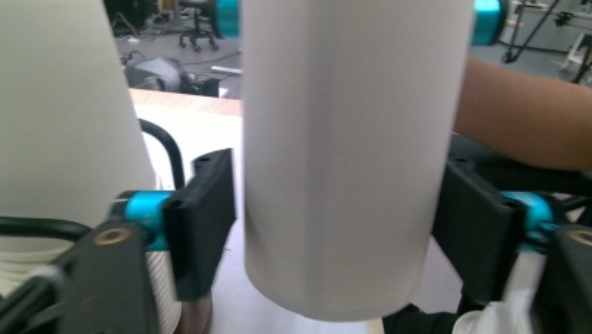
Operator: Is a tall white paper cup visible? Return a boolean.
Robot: true
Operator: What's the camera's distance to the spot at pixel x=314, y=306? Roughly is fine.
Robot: 4in
